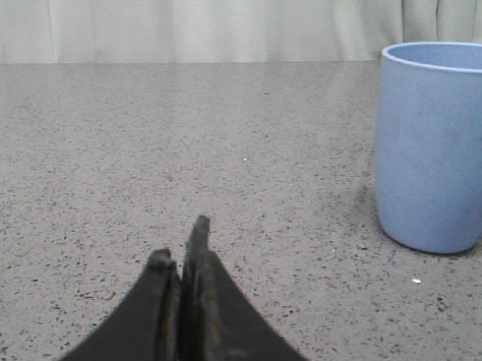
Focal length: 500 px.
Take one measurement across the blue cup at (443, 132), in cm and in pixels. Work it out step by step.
Real size ≈ 12.1 cm
Edge pixels: (443, 42), (443, 253)
Size in pixels = 253 − 42 = 211 px
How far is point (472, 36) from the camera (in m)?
0.757
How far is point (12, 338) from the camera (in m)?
0.224
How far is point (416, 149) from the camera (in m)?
0.256
